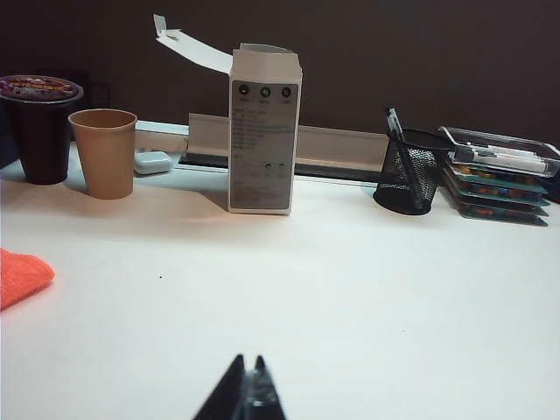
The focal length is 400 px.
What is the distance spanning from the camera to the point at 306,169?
66.7 centimetres

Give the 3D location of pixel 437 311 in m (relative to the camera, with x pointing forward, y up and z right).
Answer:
(0.378, -0.096, 0.143)

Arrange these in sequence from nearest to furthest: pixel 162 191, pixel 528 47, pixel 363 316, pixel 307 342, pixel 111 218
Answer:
pixel 307 342 → pixel 363 316 → pixel 111 218 → pixel 162 191 → pixel 528 47

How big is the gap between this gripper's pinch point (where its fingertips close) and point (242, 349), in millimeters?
229

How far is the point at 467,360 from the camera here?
0.328 meters

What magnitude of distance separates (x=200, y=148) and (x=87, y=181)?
0.777ft

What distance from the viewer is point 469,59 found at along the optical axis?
677 millimetres

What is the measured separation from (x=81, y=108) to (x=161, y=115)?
4.94 inches

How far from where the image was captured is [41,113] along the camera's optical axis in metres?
0.448

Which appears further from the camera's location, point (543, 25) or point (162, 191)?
point (543, 25)

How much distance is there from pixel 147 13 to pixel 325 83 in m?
0.308

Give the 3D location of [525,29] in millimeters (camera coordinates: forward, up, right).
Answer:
(657, 300, 393)

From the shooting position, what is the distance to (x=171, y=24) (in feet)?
2.098

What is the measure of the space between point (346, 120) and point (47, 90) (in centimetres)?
46.6

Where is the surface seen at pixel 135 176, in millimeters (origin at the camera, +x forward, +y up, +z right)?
(561, 49, -215)

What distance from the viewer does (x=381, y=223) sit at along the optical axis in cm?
52.2

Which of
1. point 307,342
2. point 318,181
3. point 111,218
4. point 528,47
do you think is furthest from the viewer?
point 528,47

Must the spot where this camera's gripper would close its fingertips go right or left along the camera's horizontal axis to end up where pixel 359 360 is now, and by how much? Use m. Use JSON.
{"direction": "right", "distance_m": 0.066}

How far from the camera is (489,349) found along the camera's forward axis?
343 millimetres

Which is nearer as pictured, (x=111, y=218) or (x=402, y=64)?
(x=111, y=218)

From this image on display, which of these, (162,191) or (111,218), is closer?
(111,218)

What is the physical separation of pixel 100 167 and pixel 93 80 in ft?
0.951

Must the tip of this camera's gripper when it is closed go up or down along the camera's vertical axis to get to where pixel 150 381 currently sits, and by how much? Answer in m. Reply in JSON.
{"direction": "down", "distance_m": 0.081}

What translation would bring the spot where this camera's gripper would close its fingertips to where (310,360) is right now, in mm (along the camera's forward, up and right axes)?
(214, -78, 27)

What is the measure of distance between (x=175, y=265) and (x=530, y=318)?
13.73 inches

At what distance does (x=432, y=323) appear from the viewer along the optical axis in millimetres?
363

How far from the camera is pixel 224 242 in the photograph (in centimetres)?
43.9
